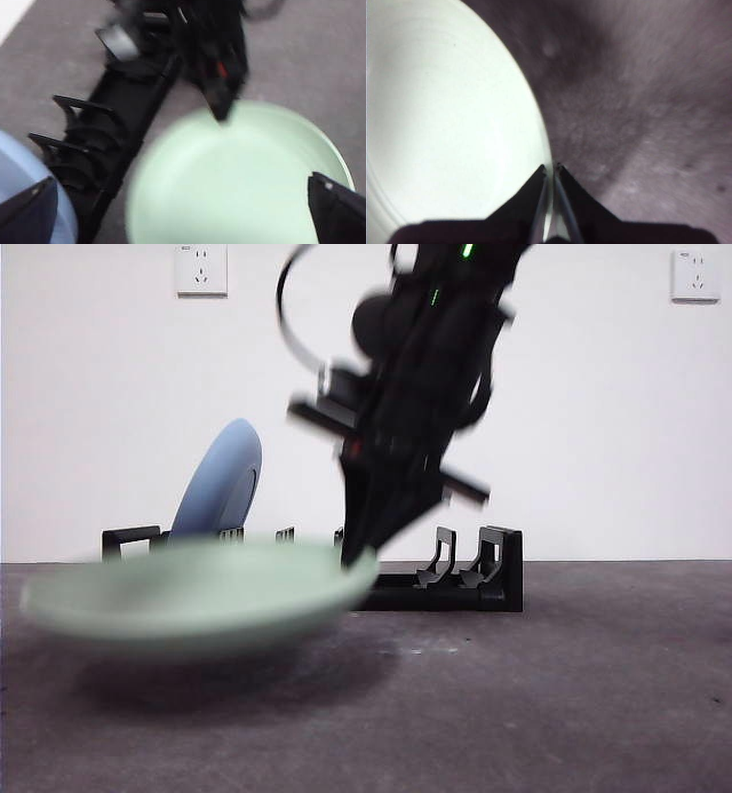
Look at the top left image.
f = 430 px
1. my fingertips and the green plate at (238, 214): how far apart in inches? Number only.
10.8
